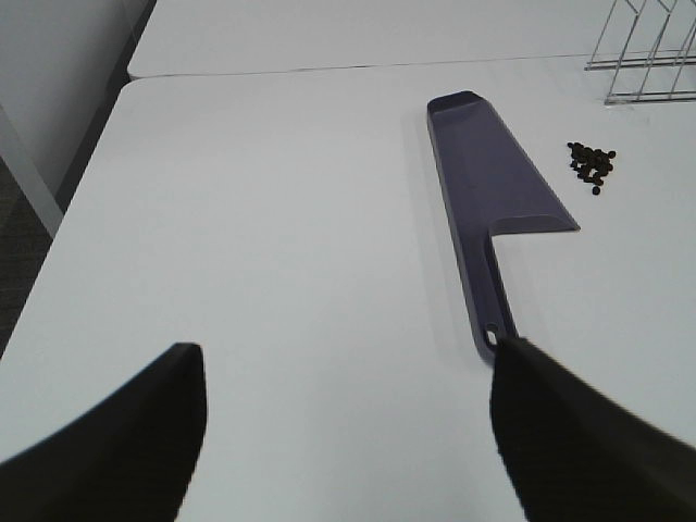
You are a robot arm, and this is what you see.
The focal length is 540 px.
(1) At what distance from the camera does point (77,367) appear, in inches? Answer in a sentence.
Solution: Looking through the camera, point (77,367) is about 16 in away.
(2) The dustpan located at (489,196) closer than 40 in to the lens? True or false?
Solution: True
(3) What distance separates the beans located at (593,162) from the camera, in inches? Answer in a sentence.
Solution: From where the picture was taken, the beans located at (593,162) is about 21 in away.
(4) As seen in the photo, which lies farther from the camera: point (276,350) or point (198,208)? Answer in a sentence.
Solution: Of point (276,350) and point (198,208), the camera is farther from point (198,208).
(5) Looking at this photo, what's the depth of point (601,377), in inches? Answer in a sentence.
Solution: The camera is separated from point (601,377) by 15 in.
